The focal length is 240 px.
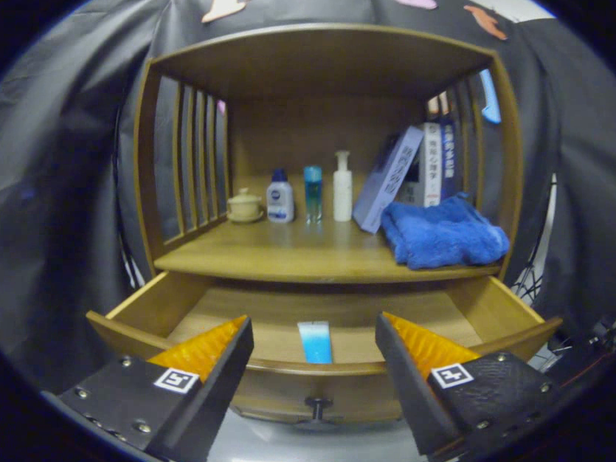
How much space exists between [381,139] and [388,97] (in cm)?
14.2

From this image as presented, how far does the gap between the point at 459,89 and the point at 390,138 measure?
0.22 m

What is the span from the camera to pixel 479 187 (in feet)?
1.08

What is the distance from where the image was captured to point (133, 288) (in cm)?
67.4

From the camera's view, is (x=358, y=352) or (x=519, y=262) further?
(x=519, y=262)

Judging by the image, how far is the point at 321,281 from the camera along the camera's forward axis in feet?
0.98

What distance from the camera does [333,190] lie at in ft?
2.00

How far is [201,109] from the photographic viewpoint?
42.8 cm

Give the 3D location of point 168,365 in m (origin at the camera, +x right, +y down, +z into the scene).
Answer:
(-0.063, 0.070, 0.079)

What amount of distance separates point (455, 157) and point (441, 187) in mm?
79

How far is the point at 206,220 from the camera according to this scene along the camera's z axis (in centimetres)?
50.4

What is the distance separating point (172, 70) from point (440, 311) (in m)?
0.69

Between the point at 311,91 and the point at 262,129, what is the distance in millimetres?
172

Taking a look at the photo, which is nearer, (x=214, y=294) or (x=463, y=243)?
(x=463, y=243)

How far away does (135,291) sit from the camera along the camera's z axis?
676 millimetres

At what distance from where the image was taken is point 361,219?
1.592ft

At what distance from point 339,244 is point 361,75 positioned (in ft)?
1.31

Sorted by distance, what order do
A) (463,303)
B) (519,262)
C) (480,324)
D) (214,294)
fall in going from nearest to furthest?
(480,324), (463,303), (214,294), (519,262)

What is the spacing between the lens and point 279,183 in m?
0.53

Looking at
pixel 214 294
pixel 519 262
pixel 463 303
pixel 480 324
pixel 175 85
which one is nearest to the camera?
pixel 480 324

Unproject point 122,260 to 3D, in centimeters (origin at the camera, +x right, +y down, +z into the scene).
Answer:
(-59.4, 10.9, 59.8)

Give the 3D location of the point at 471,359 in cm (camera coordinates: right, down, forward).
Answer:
(7.2, 6.6, 7.3)

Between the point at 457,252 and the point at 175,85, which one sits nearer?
the point at 457,252
